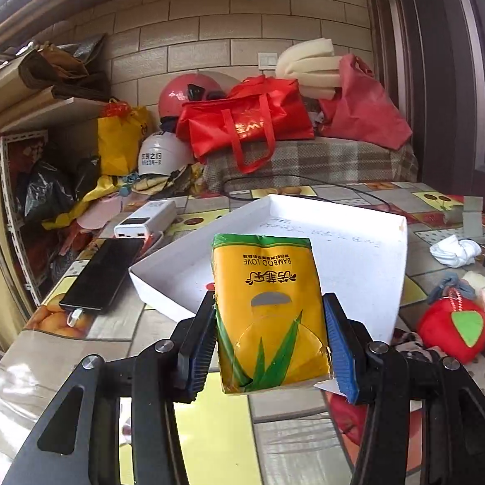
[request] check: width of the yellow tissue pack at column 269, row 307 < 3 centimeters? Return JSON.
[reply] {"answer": false}
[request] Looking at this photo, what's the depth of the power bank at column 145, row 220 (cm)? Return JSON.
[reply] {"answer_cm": 39.1}
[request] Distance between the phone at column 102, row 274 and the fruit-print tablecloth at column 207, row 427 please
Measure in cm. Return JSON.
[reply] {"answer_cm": 23.7}
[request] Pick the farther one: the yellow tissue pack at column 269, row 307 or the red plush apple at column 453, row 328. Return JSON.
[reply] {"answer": "red plush apple"}
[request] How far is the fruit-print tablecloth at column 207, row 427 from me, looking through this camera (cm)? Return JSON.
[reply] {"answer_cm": 13.4}
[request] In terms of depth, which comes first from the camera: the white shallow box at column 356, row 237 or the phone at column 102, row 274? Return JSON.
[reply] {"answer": "phone"}
